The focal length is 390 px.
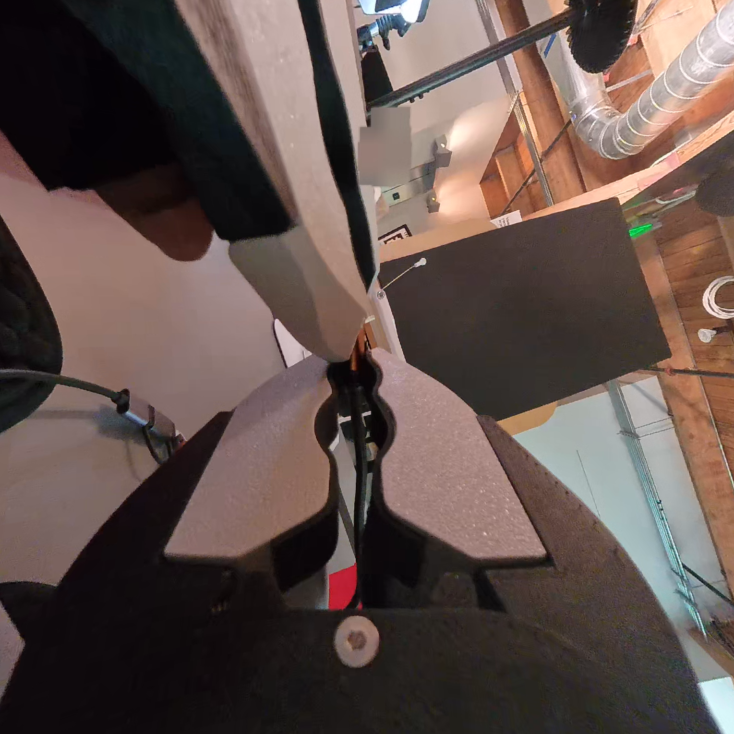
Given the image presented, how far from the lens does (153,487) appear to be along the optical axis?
2.91 inches

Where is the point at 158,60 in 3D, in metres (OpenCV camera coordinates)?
(-0.023, -0.033, 0.042)

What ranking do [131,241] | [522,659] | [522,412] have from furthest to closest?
[522,412] → [131,241] → [522,659]

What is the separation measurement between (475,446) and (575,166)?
532.5cm

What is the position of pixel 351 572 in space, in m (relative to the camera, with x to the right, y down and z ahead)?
(-0.017, 0.208, 0.384)

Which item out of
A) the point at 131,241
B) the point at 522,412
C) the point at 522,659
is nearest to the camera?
the point at 522,659

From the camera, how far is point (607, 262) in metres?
0.657

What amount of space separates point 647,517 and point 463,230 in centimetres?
545.9

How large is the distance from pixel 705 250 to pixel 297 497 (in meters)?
4.463

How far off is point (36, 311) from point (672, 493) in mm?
5851

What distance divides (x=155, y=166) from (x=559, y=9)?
4106mm

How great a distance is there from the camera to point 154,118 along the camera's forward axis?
5.5 cm

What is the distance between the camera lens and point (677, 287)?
381.3cm

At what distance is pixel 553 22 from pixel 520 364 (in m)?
1.531

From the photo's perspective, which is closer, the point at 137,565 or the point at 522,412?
the point at 137,565

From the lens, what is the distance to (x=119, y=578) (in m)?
0.058

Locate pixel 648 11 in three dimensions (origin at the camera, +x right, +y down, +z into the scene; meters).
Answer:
(1.714, -2.171, 2.481)

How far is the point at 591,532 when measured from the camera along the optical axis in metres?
0.069

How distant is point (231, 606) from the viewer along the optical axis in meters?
0.057

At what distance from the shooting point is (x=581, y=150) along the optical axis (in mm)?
3992

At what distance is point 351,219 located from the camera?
0.102 meters

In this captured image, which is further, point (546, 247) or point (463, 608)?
point (546, 247)
